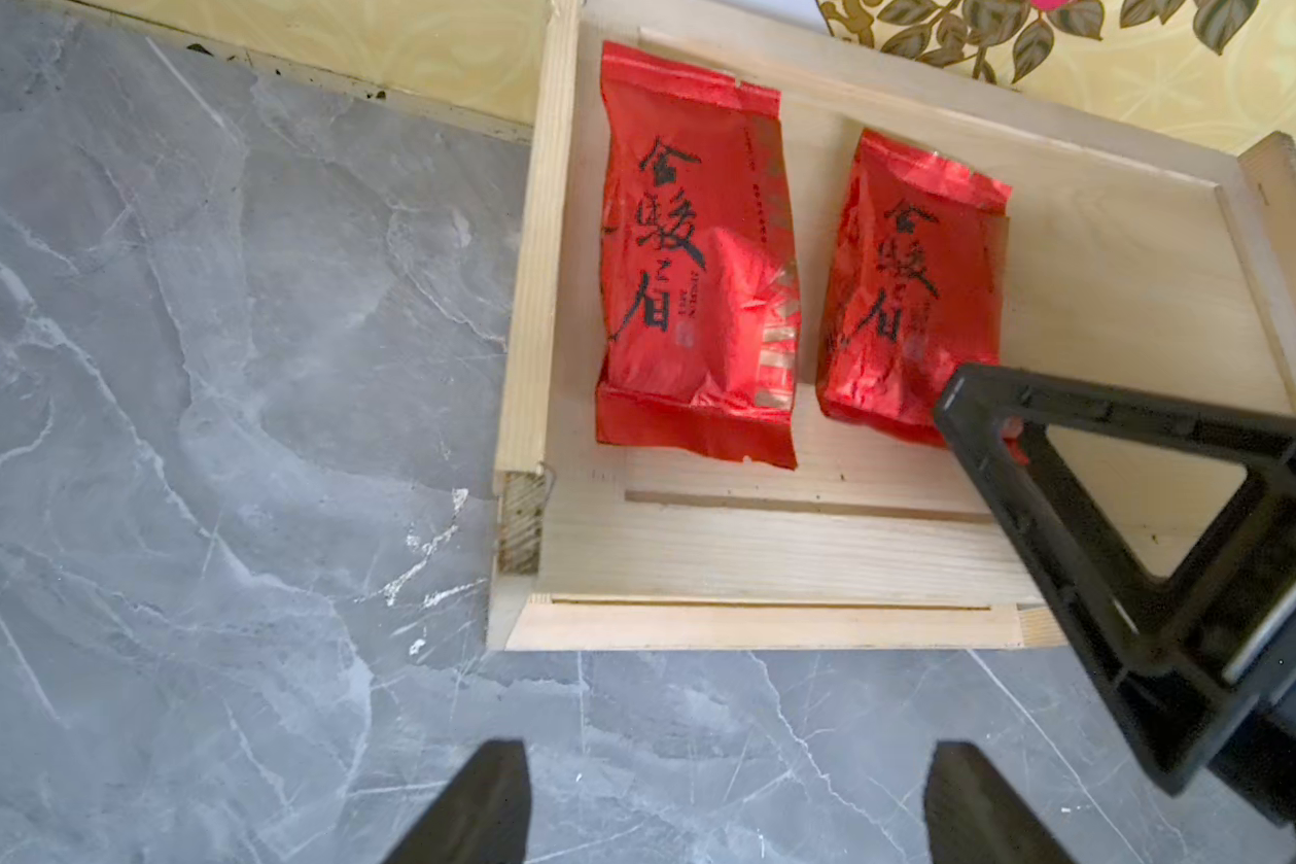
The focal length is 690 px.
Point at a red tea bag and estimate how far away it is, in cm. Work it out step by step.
Position in the image: (920, 238)
Opposite edges: (893, 433), (942, 157)
Span in the image = √((942 − 893)² + (433 − 157)²) = 280 px
Physical span ≈ 8.6 cm
Distance = focal length × physical span ÷ span in the image = 690 × 8.6 ÷ 280 = 21.2 cm
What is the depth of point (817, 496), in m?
0.181
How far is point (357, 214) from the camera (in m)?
0.393
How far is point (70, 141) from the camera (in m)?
0.358
